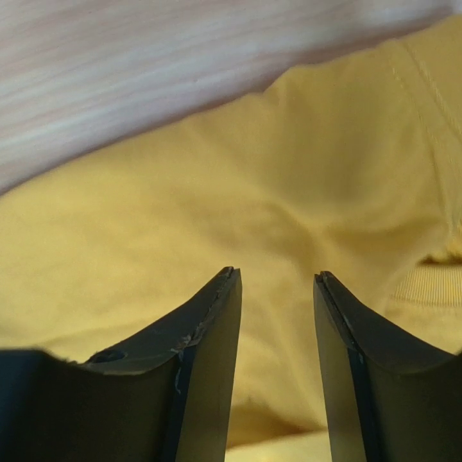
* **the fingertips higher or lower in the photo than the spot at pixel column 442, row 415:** higher
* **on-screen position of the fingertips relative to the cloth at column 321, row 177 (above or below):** below
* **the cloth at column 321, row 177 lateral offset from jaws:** 2 centimeters right
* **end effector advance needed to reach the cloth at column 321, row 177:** 4 centimeters
